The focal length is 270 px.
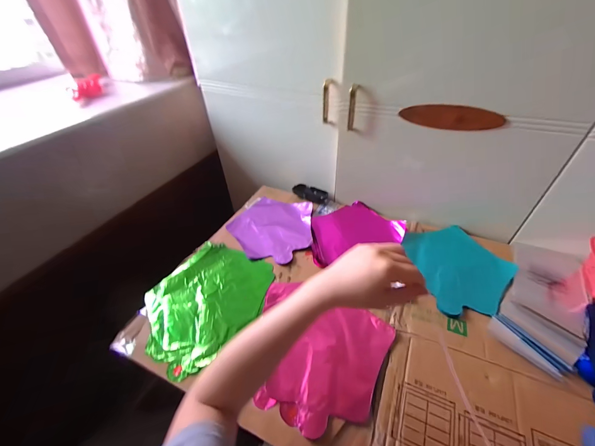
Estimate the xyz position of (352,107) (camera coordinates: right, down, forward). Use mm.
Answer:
(123, -260, 596)

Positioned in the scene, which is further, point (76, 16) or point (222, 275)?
point (76, 16)

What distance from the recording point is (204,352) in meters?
0.49

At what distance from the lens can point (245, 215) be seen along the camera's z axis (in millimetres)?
783

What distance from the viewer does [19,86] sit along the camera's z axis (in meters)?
1.59

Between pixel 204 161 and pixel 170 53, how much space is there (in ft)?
1.35

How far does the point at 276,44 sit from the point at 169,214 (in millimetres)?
1277

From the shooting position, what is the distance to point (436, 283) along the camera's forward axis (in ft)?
1.89

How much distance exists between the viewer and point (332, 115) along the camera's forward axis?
67.6 cm

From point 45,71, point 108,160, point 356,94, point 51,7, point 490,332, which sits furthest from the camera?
point 45,71

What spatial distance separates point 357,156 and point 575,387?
60.8cm

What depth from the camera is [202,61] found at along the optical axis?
1385 millimetres

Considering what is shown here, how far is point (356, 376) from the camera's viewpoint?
17.64 inches

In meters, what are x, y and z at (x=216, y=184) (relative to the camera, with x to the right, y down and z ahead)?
(-0.387, -0.185, 1.264)

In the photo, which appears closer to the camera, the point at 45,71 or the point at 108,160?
the point at 108,160

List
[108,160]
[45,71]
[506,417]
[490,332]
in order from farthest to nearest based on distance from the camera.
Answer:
[45,71], [108,160], [490,332], [506,417]

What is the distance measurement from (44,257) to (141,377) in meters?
0.62

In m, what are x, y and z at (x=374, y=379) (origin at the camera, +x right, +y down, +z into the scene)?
(0.129, 0.263, 0.446)

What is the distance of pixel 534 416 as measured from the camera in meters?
0.40

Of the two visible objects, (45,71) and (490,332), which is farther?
(45,71)

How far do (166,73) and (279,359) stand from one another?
108.6 cm

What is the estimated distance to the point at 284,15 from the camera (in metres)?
1.59

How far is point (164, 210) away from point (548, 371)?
3.628 ft
